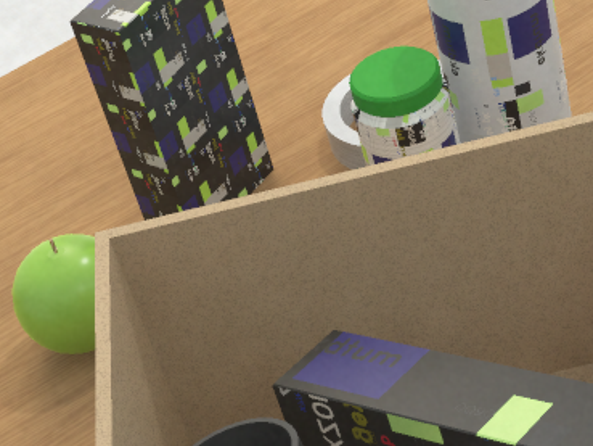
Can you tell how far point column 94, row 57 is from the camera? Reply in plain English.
Depth: 103.9 cm.
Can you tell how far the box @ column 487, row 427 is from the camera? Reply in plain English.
Depth: 74.8 cm.
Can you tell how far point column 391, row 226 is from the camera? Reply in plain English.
Depth: 88.0 cm.
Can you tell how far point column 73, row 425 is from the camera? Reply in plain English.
Depth: 101.8 cm.
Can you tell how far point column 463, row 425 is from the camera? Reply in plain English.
Depth: 75.4 cm.
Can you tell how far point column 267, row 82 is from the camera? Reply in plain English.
Depth: 124.6 cm.
